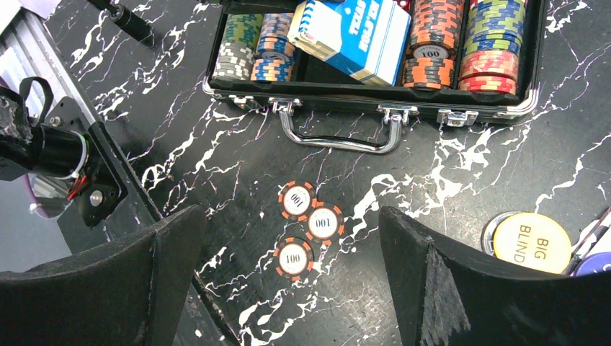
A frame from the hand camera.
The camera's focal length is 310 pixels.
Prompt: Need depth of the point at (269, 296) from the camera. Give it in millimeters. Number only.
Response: 299

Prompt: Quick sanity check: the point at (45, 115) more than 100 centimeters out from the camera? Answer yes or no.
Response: no

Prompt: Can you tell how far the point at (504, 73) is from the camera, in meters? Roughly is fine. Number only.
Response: 0.22

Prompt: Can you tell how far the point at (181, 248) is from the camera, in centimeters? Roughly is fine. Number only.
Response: 12

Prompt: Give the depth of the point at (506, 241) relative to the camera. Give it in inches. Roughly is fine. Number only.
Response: 9

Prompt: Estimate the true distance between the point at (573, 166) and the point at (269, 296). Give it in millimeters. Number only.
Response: 277

